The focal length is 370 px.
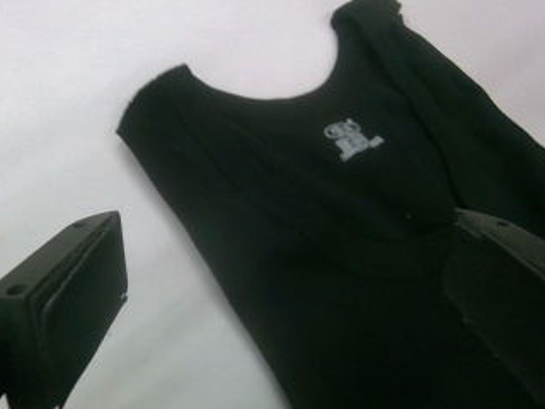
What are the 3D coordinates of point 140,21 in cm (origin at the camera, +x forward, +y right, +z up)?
(22.0, -8.1, 11.2)

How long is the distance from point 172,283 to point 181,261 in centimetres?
1.0

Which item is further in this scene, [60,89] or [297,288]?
[60,89]

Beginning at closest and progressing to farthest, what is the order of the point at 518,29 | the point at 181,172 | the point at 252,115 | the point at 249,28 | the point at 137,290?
the point at 137,290 < the point at 181,172 < the point at 252,115 < the point at 249,28 < the point at 518,29

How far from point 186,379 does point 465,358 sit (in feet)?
0.39

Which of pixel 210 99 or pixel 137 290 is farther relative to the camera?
pixel 210 99

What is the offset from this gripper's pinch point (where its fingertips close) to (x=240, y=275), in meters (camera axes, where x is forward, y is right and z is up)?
(0.050, -0.016, -0.024)

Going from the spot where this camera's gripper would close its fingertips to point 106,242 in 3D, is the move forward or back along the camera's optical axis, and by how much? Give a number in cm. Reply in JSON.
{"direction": "back", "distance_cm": 2.9}

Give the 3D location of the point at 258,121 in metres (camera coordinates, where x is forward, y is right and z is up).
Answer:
(0.202, -0.008, 0.045)

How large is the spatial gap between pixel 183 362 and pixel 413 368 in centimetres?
9.5

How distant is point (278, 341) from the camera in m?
0.15

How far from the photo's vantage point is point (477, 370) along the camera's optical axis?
0.16m

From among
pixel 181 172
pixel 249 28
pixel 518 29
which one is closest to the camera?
pixel 181 172

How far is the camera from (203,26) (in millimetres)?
228

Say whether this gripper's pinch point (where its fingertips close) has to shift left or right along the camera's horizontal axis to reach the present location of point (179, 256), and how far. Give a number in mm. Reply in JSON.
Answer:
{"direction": "left", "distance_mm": 43}

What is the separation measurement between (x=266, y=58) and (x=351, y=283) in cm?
14.2

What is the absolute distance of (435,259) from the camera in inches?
7.26

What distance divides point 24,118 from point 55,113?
0.01 metres

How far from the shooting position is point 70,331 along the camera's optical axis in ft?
0.23

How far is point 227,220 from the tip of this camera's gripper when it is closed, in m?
0.06

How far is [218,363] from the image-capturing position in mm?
148

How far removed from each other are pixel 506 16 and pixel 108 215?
0.34 metres

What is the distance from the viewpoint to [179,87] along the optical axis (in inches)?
7.89

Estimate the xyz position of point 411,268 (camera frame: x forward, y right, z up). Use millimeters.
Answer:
(180, 65, -30)

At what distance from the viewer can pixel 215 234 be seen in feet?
0.56

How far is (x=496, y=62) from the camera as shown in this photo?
267 millimetres

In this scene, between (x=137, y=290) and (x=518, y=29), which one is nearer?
(x=137, y=290)
